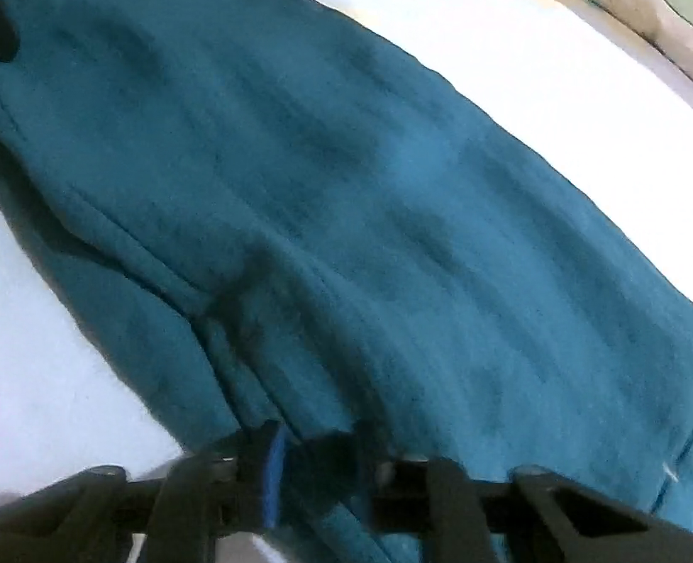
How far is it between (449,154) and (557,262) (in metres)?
0.07

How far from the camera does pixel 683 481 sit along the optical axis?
0.16m

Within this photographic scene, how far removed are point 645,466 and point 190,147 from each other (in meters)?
0.21

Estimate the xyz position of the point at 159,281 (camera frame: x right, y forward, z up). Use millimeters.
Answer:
(-61, 167, 1)

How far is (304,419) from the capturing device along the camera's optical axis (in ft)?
0.47

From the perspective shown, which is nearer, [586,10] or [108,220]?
[108,220]

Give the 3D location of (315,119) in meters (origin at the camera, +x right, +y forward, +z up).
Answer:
(-0.014, 0.234, 0.074)

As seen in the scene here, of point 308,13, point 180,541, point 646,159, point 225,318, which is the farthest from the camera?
point 646,159

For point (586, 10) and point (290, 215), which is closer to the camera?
point (290, 215)

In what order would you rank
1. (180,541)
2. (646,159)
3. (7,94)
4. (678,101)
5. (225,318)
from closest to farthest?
(180,541) → (225,318) → (7,94) → (646,159) → (678,101)

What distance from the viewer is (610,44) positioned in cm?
47.2

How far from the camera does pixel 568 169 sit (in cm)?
28.8

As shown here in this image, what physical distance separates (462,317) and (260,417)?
0.247ft

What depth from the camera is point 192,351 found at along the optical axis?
6.32 inches

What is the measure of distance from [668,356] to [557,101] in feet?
0.70

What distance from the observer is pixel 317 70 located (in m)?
0.25

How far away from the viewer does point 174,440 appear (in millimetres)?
147

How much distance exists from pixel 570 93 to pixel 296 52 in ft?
0.71

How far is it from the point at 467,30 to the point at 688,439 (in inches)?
12.70

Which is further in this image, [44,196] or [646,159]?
[646,159]

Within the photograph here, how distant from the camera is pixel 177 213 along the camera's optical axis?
18.1 cm

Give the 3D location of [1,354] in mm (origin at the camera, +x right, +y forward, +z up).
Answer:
(-112, 145, -22)

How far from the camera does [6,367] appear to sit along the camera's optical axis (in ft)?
0.47
